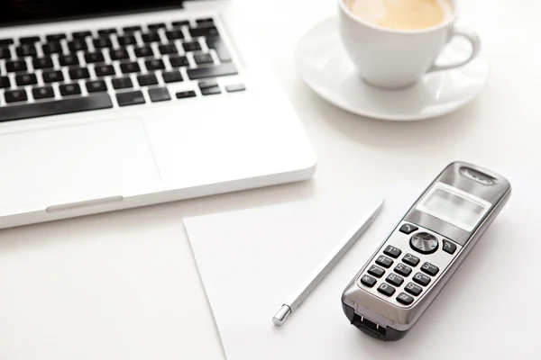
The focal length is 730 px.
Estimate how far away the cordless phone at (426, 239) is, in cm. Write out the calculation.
Edge pixels: (489, 170), (360, 330)
True size across the view: about 13.2 cm
Size in the image = sqrt((489 - 360)^2 + (330 - 170)^2) = 206 px
Depth = focal length * true size / size in the image = 730 * 13.2 / 206 = 46.8 cm
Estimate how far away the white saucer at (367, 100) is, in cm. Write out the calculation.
Edge pixels: (294, 57), (484, 86)
True size across the view: about 16.9 cm
Size in the image = sqrt((484 - 294)^2 + (86 - 57)^2) = 192 px
Depth = focal length * true size / size in the image = 730 * 16.9 / 192 = 64.3 cm
